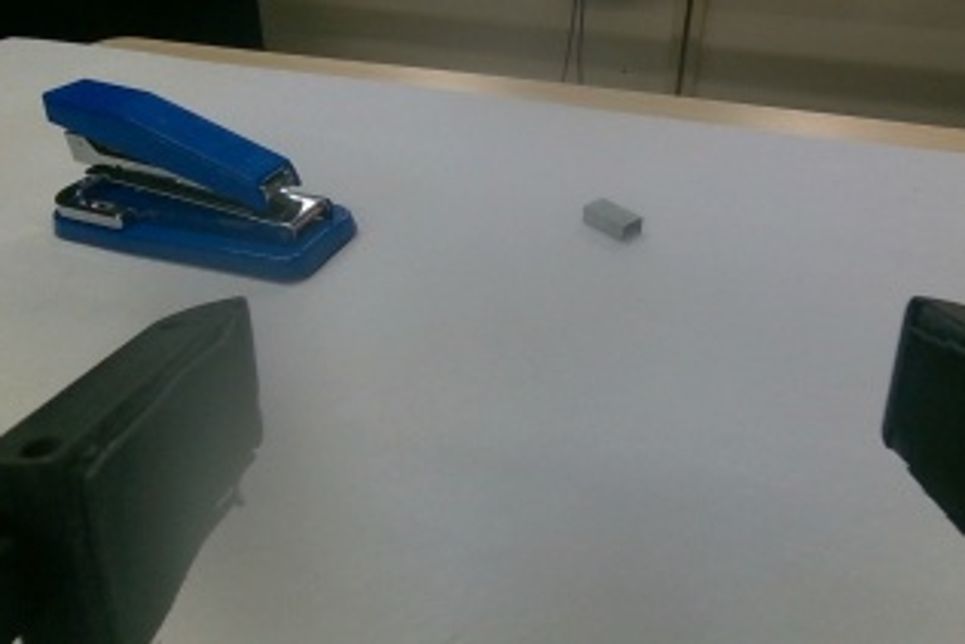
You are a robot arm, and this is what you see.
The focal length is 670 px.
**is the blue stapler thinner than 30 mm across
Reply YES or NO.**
NO

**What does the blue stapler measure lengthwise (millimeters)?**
Around 127 mm long.

